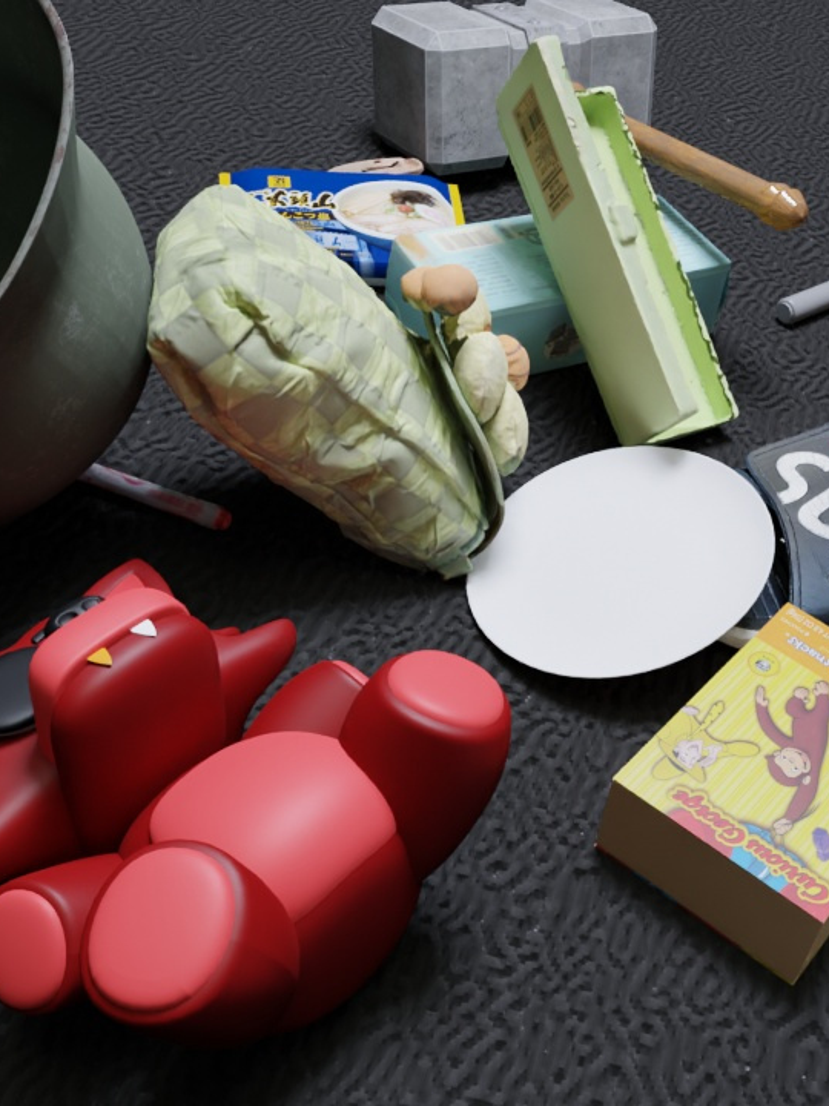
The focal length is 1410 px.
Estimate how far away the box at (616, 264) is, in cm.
68.7
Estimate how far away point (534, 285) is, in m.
0.73
